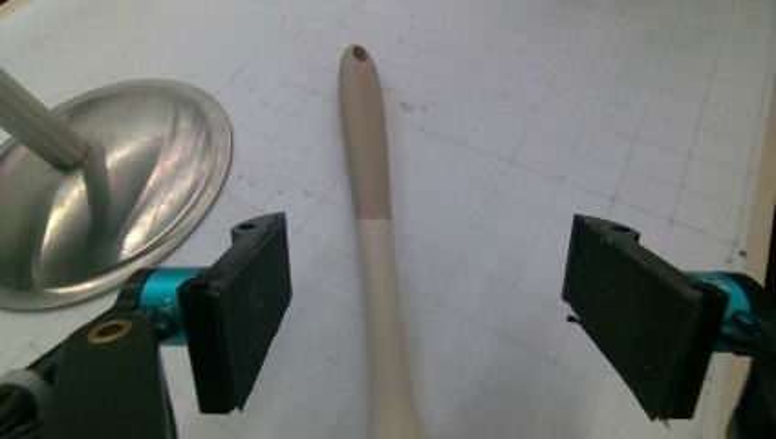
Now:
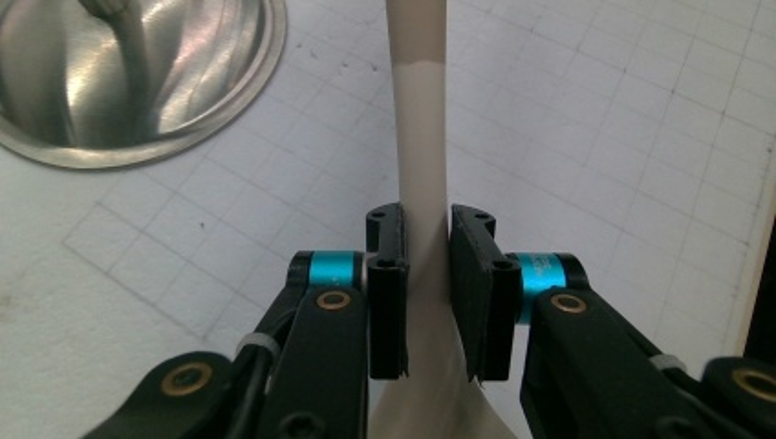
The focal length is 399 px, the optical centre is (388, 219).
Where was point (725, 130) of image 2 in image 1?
[675, 239]
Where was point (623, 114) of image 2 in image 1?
[558, 227]
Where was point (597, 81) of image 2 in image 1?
[531, 193]
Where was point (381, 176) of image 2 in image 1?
[300, 308]
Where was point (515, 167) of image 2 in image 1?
[438, 293]
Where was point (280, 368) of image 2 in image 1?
on the gripper
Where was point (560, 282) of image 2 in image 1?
on the gripper
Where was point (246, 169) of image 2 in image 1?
hidden
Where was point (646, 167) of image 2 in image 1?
hidden
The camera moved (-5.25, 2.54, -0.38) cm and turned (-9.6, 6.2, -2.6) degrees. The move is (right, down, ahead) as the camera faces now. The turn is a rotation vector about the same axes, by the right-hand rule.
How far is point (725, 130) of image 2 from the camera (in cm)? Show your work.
Same point in image 1: (675, 239)
Lens distortion: small
Without the rotation = (675, 239) rotated by (9.6, -6.2, 2.6) degrees = (615, 184)
Parallax in x = 615 − 725 = -110 px
Pixels from centre = 615 − 388 = 227 px
Depth = (focal length × move right − pixels from centre × move ahead) ÷ parallax = (399 × (-5.25) − 227 × (-0.38)) ÷ (-110) = (-2094.75 − (-86.26)) ÷ (-110) = -2008.49 ÷ (-110) = 18.3 cm
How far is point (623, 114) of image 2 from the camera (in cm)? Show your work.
Same point in image 1: (558, 227)
Lens distortion: small
Without the rotation = (558, 227) rotated by (9.6, -6.2, 2.6) degrees = (511, 167)
Parallax in x = 511 − 623 = -112 px
Pixels from centre = 511 − 388 = 123 px
Depth = (focal length × move right − pixels from centre × move ahead) ÷ parallax = (399 × (-5.25) − 123 × (-0.38)) ÷ (-112) = (-2094.75 − (-46.74)) ÷ (-112) = -2048.01 ÷ (-112) = 18.3 cm
